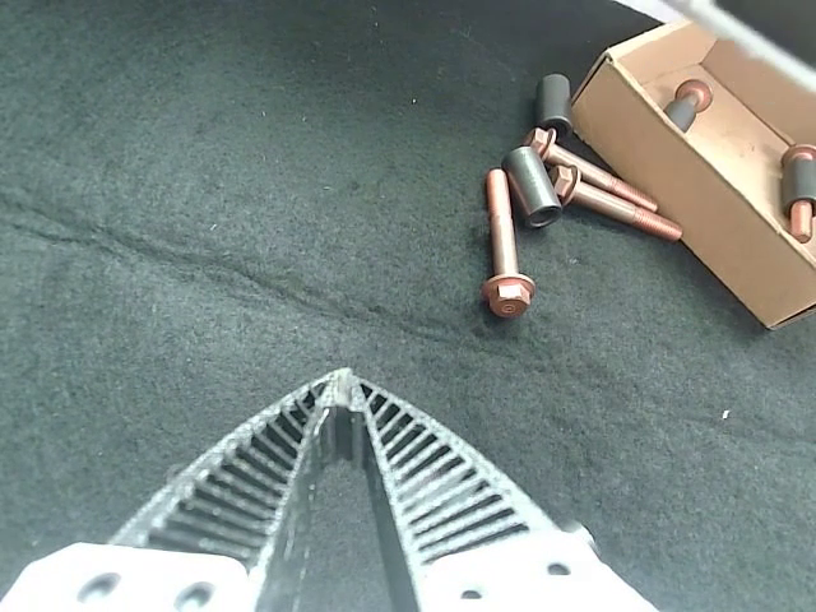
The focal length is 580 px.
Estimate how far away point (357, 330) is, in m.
0.208
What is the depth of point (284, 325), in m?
0.200
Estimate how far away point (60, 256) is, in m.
0.188
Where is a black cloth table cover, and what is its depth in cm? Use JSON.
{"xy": [193, 153], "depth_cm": 22.4}
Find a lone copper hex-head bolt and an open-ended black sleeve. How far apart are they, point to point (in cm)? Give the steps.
Lone copper hex-head bolt: at (500, 249), depth ≈ 23.5 cm
Open-ended black sleeve: at (534, 188), depth ≈ 25.0 cm
Gap in the image plane ≈ 3.3 cm
Depth gap = 25.0 − 23.5 = 1.5 cm
Distance = √(gap in the image plane² + depth gap²) = √(3.3² + 1.5²) = 3.6 cm
